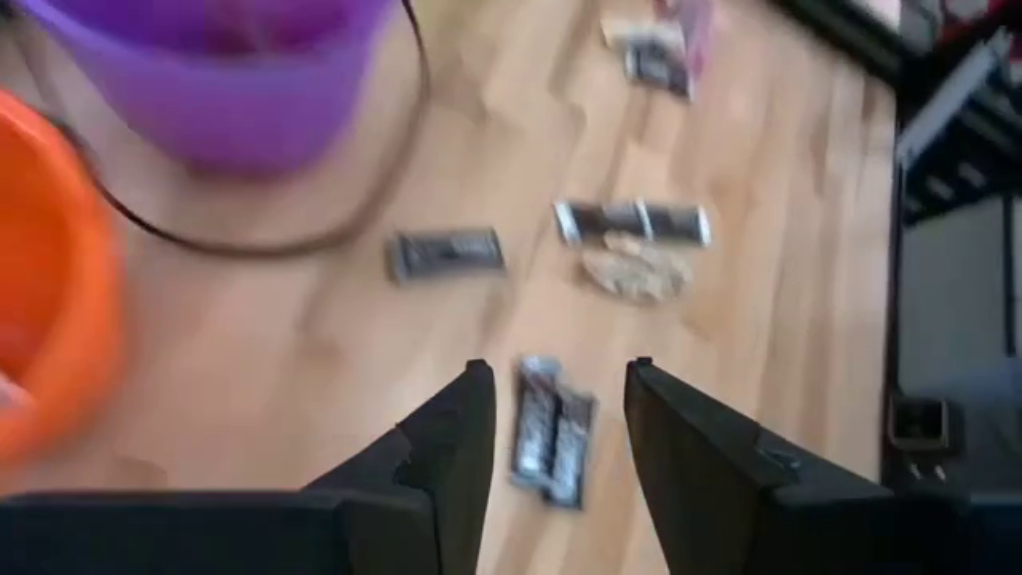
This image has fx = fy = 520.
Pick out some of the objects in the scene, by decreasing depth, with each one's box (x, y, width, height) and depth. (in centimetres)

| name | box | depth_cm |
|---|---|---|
| small black packet | [624, 42, 67, 55] | 48.8 |
| beige wrapped candy | [600, 18, 85, 41] | 48.8 |
| small black packet | [554, 200, 158, 46] | 40.6 |
| beige wrapped candy | [583, 235, 110, 68] | 40.2 |
| small black packet | [511, 356, 51, 133] | 36.0 |
| small black packet | [545, 387, 52, 123] | 35.5 |
| small black packet | [388, 228, 117, 56] | 35.2 |
| purple bowl | [18, 0, 372, 172] | 21.9 |
| orange bowl | [0, 91, 121, 375] | 17.3 |

